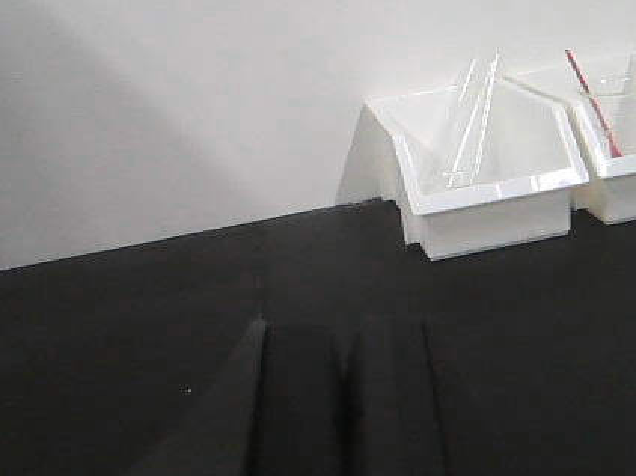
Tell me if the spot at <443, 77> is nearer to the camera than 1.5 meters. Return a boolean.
true

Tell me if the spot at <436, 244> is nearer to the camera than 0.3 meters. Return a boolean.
false

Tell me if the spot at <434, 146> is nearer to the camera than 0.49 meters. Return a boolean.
false

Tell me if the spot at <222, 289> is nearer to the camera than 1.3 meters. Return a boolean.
true

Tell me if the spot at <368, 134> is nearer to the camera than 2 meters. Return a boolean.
true

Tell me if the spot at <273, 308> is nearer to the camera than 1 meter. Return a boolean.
true

